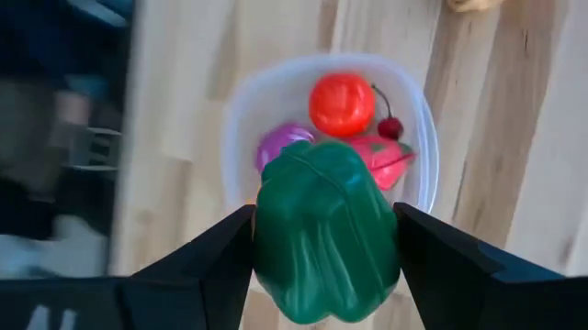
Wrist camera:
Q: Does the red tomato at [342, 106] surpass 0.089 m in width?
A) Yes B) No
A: B
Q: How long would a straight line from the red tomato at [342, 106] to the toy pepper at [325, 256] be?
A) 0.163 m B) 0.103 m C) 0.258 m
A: A
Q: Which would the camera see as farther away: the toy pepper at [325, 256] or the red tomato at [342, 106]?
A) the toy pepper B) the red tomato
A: B
